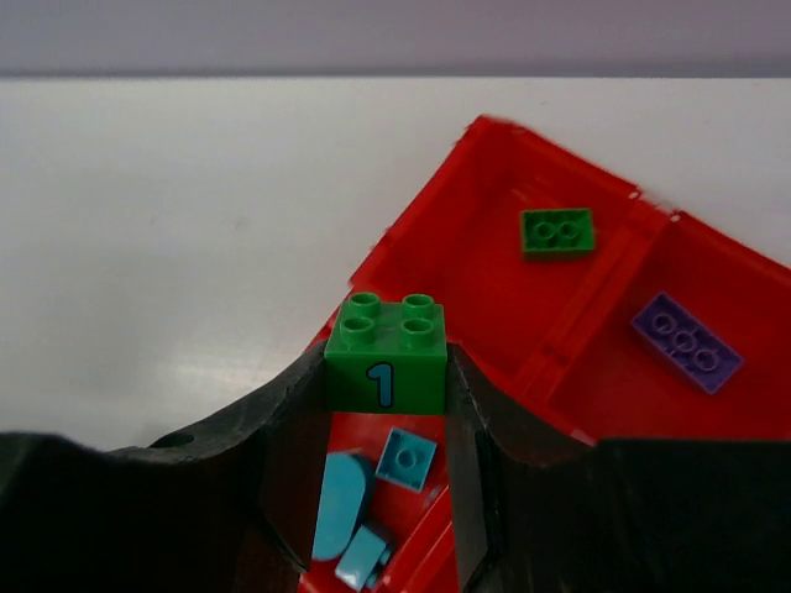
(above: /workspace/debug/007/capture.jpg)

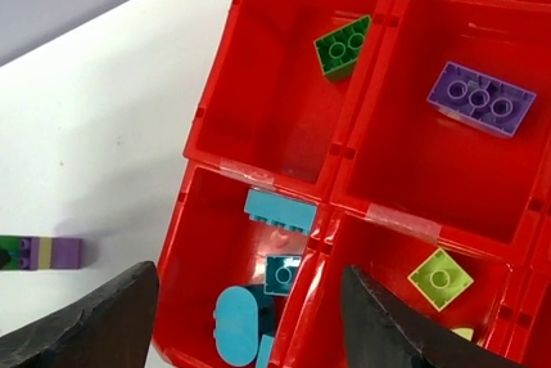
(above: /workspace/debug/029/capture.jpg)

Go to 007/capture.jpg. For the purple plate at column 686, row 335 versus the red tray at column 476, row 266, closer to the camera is the purple plate.
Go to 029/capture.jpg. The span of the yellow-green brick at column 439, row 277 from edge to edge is 31 mm.
